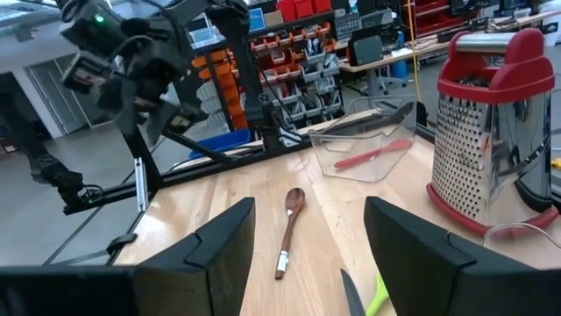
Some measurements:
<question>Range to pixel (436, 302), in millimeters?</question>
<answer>65 millimeters.</answer>
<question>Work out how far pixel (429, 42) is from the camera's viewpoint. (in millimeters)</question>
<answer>2457 millimeters.</answer>
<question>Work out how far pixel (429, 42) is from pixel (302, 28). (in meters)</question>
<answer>1.126 meters.</answer>
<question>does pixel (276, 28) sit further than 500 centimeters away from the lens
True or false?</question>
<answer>False.</answer>
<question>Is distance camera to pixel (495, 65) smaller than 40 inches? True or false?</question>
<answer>True.</answer>
